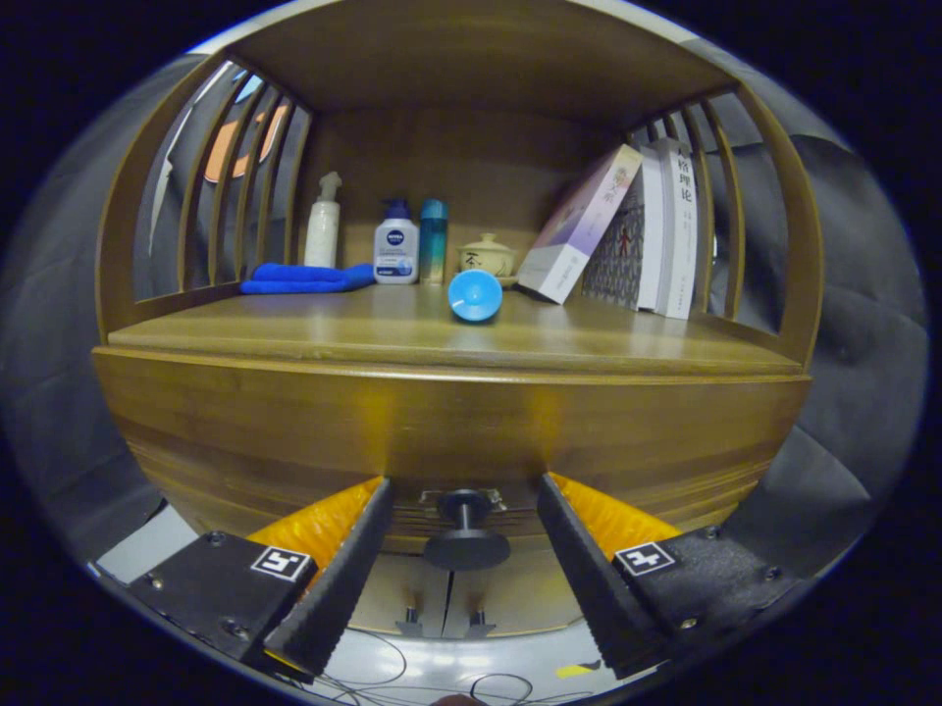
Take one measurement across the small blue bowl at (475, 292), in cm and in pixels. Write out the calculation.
Physical size ≈ 3.0 cm
Edge pixels: (448, 295), (502, 295)
Size in pixels = 502 - 448 = 54 px
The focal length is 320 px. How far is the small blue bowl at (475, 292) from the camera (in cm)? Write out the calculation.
Depth = focal length · physical size / size in pixels = 320 · 3.0 / 54 = 17.8 cm
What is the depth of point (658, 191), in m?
0.259
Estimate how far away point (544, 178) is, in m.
0.398
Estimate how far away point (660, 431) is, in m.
0.131
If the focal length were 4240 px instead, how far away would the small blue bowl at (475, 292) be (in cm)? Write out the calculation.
Depth = focal length · physical size / size in pixels = 4240 · 3.0 / 54 = 235.6 cm
